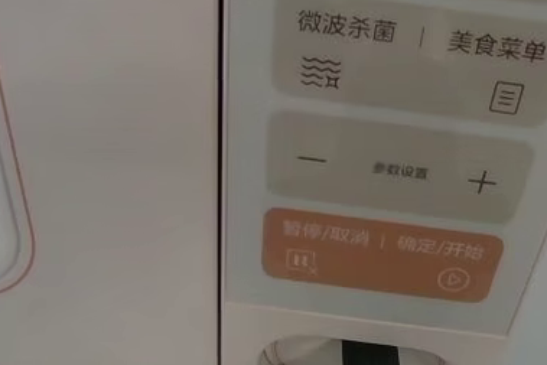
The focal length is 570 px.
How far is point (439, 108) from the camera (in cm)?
11.9
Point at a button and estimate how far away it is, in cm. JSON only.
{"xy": [300, 355], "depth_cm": 16.3}
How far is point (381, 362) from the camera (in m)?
0.151
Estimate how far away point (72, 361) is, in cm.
17.3
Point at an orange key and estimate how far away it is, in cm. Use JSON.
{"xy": [380, 257], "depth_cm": 14.1}
